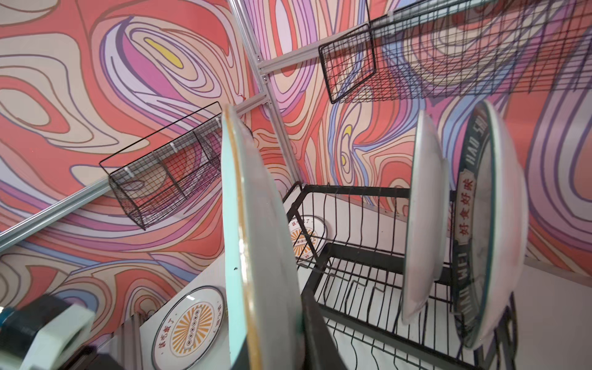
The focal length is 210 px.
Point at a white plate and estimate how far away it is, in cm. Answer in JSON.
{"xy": [423, 218], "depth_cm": 14.4}
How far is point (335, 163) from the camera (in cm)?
73.1
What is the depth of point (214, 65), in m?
0.66
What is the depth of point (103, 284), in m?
0.60
